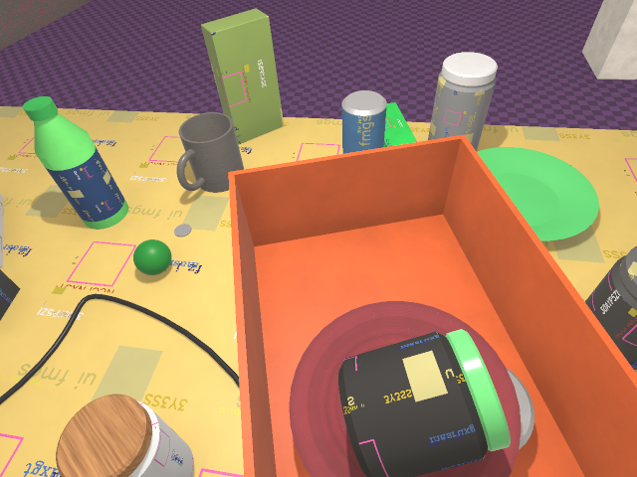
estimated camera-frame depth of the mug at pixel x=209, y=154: 0.546 m
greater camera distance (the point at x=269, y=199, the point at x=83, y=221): the point at x=83, y=221
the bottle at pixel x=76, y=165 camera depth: 0.486 m
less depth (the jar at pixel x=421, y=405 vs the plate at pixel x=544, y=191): the jar
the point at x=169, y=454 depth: 0.305 m
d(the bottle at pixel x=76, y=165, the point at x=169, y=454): 0.353 m
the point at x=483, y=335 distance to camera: 0.422 m
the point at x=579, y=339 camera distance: 0.313 m
